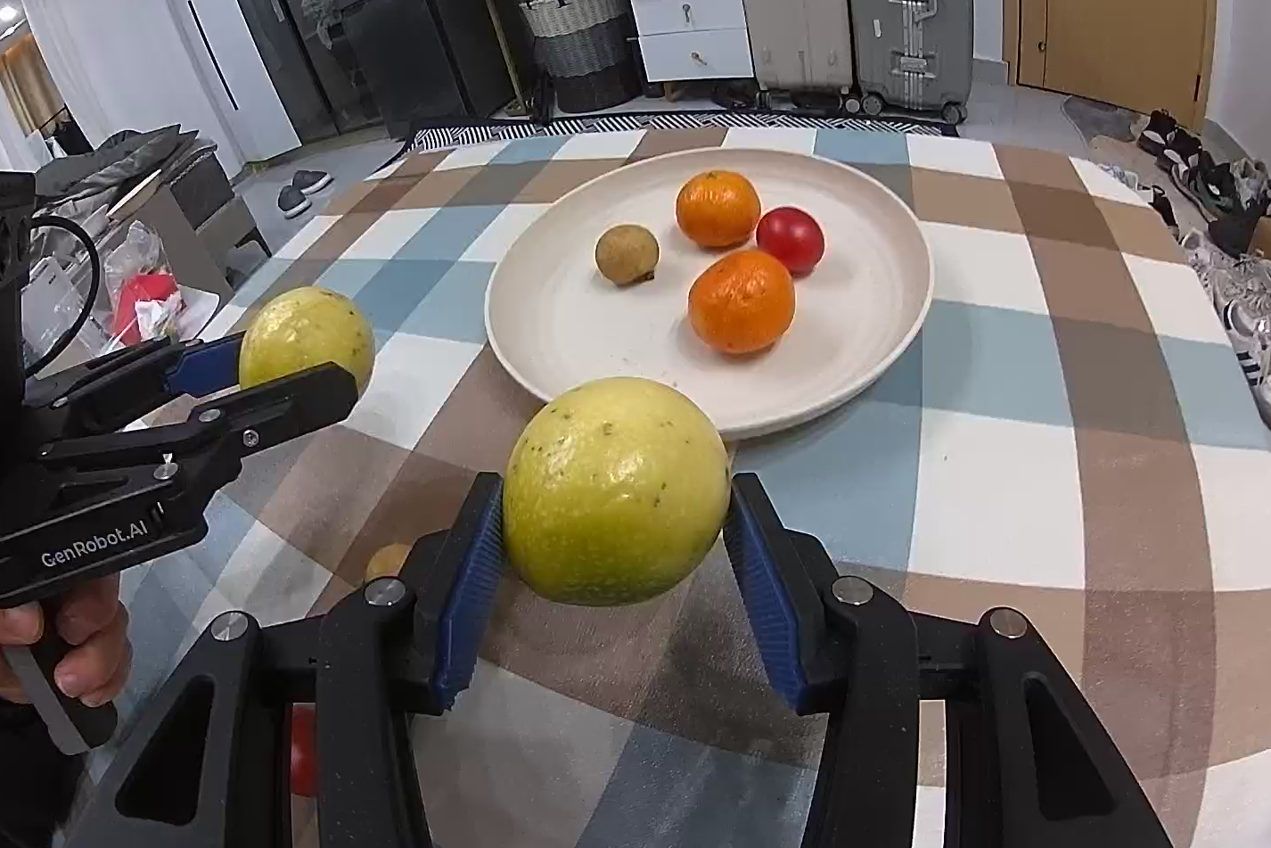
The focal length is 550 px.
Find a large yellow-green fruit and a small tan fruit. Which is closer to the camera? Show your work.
Large yellow-green fruit: at (617, 479), depth ≈ 9.7 cm
Small tan fruit: at (627, 254), depth ≈ 24.8 cm
Compare the depths: 9.7 < 24.8
Closer: large yellow-green fruit
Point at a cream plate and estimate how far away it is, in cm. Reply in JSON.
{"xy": [562, 326], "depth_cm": 25.1}
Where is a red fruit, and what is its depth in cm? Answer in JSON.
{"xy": [791, 234], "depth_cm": 22.6}
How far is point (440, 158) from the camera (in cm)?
47.9
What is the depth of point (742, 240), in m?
0.259
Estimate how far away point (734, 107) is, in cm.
152.2
